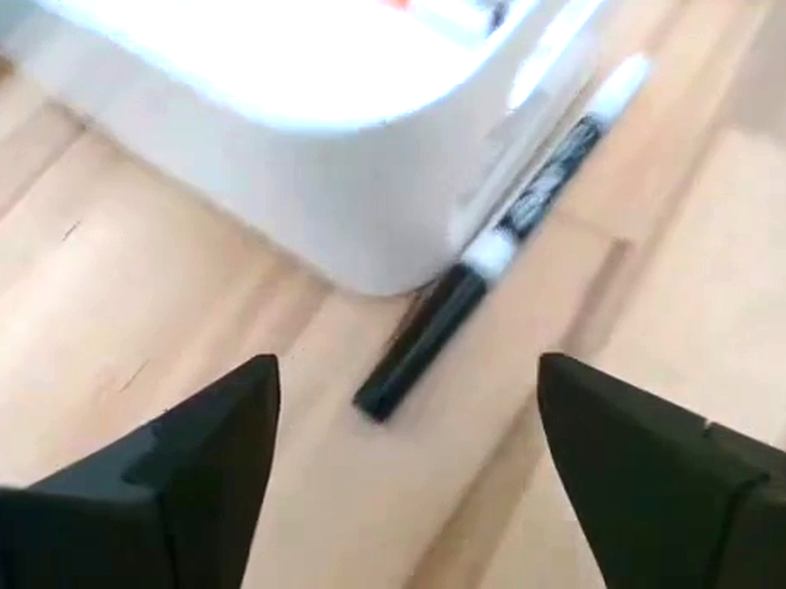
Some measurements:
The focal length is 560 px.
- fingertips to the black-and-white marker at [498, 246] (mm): 56
